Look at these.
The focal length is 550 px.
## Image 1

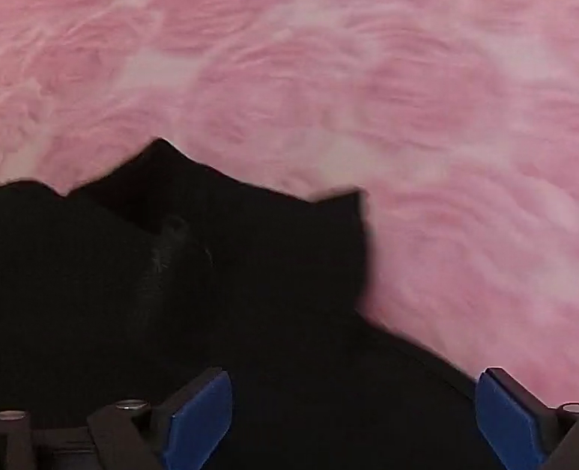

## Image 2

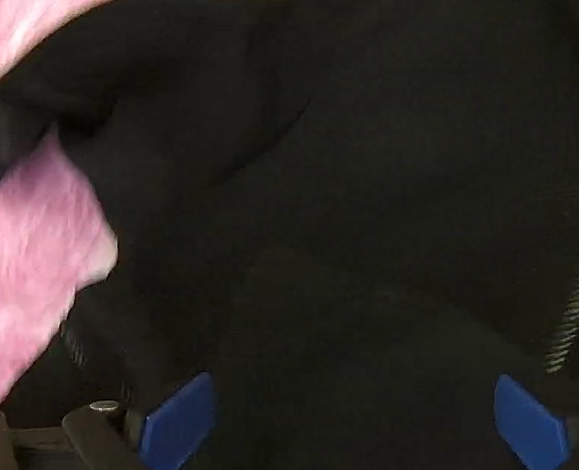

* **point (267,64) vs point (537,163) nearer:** point (537,163)
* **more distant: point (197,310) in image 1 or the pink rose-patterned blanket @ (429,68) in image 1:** the pink rose-patterned blanket @ (429,68) in image 1
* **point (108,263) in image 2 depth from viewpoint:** 0.337 m
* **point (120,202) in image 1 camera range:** 0.319 m
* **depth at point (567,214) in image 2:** 0.211 m
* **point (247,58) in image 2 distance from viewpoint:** 0.329 m
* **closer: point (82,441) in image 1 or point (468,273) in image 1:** point (82,441) in image 1
